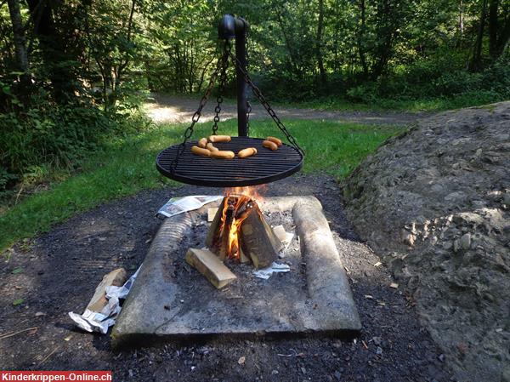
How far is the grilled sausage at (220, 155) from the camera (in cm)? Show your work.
Opposite edges: (210, 154), (234, 155)
Actual span ≈ 17.3 cm
Span in pixels = sqrt((234 - 210)^2 + (155 - 154)^2) = 24 px
Focal length ≈ 360 px
Distance from the camera = focal length * actual span / span in pixels = 360 * 17.3 / 24 = 259.5 cm
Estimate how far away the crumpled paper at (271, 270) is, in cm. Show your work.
Opposite edges: (254, 276), (288, 264)
Actual span ≈ 26.6 cm
Span in pixels = sqrt((288 - 254)^2 + (276 - 264)^2) = 36 px
Distance from the camera = focal length * actual span / span in pixels = 360 * 26.6 / 36 = 266.0 cm
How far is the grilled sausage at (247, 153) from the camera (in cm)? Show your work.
Opposite edges: (237, 155), (257, 149)
Actual span ≈ 14.8 cm
Span in pixels = sqrt((257 - 237)^2 + (155 - 149)^2) = 21 px
Distance from the camera = focal length * actual span / span in pixels = 360 * 14.8 / 21 = 253.7 cm
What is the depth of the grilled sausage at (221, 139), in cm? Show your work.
Opposite edges: (208, 138), (231, 138)
Actual span ≈ 19.1 cm
Span in pixels = 231 - 208 = 23 px
Distance from the camera = focal length * actual span / span in pixels = 360 * 19.1 / 23 = 299.0 cm
